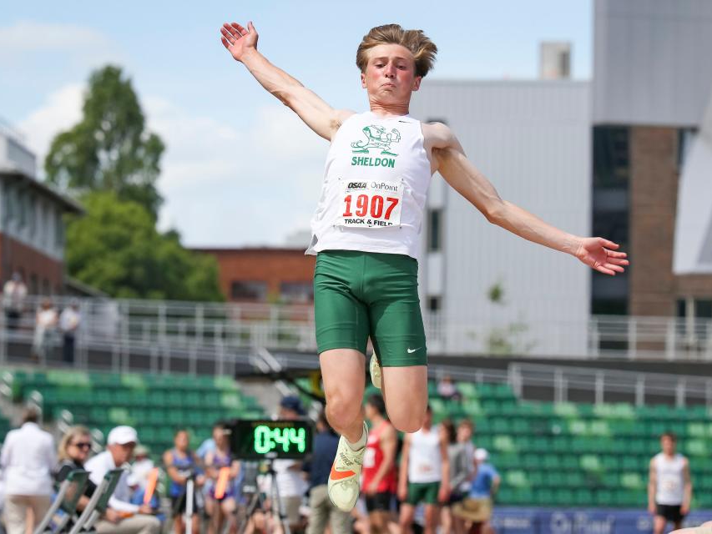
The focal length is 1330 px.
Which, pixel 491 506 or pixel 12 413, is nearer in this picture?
pixel 491 506

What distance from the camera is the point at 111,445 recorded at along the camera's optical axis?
36.7 feet

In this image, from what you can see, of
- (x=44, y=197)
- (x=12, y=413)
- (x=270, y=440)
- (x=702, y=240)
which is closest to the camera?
(x=270, y=440)

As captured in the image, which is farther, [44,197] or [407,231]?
[44,197]

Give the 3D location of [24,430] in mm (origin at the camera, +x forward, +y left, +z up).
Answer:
(12784, 3180, -1574)

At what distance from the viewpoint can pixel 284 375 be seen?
10.4 m

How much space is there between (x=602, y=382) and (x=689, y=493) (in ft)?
42.7

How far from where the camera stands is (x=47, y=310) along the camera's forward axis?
28.7 m

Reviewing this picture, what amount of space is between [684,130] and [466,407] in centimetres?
1600

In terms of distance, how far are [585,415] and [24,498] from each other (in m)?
15.5

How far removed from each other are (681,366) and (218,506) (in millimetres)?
20799

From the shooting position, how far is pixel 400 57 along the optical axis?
6350 mm

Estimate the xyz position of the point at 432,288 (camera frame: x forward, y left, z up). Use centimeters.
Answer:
(3938, -228, -63)

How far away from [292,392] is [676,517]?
10.8 meters

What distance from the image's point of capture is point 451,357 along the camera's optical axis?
30854mm

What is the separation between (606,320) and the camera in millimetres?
33093

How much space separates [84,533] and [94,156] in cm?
5881

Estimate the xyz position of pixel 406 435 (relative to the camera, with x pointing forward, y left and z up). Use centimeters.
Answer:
(1523, -57, -194)

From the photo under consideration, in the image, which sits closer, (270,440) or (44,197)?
(270,440)

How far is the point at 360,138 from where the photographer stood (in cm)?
632

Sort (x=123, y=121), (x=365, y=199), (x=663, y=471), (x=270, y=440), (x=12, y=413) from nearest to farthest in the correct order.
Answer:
(x=365, y=199) → (x=270, y=440) → (x=663, y=471) → (x=12, y=413) → (x=123, y=121)

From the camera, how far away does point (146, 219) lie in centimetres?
6430

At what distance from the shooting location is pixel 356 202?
618 cm
